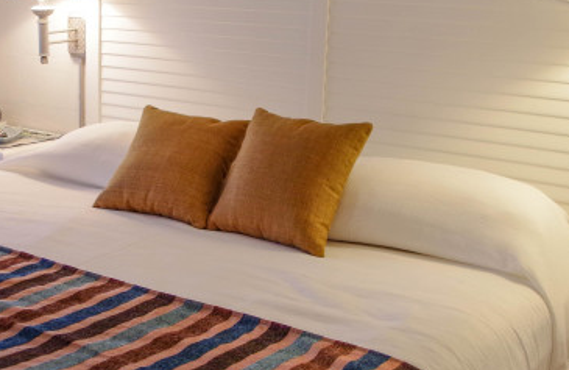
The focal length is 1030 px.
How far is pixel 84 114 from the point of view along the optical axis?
4037 mm

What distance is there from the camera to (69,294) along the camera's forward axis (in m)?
2.36

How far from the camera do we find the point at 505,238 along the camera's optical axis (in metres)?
2.69

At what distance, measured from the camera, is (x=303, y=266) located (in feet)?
8.70

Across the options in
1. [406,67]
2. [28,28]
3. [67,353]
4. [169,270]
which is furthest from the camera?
[28,28]

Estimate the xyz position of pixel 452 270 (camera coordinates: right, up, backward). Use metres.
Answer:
(0.42, -0.22, -2.67)

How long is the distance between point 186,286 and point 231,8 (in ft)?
4.56

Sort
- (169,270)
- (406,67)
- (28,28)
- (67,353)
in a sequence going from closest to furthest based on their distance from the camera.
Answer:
(67,353)
(169,270)
(406,67)
(28,28)

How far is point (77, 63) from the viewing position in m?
4.01

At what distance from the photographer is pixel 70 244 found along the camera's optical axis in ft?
9.03

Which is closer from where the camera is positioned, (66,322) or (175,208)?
(66,322)

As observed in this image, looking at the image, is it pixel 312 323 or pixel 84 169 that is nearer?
pixel 312 323

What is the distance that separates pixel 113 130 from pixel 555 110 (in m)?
1.41

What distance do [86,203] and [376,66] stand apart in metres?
1.02

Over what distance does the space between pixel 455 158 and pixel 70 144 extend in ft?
4.16

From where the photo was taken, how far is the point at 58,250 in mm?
2696

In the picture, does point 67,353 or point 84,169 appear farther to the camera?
point 84,169

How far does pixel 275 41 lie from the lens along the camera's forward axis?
348 centimetres

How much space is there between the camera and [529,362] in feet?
8.02

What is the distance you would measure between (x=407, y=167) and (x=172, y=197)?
2.23ft

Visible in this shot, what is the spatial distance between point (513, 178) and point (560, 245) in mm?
398

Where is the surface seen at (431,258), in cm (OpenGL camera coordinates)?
(38, -19, -278)

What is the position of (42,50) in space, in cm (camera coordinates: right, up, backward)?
(-92, 51, -383)
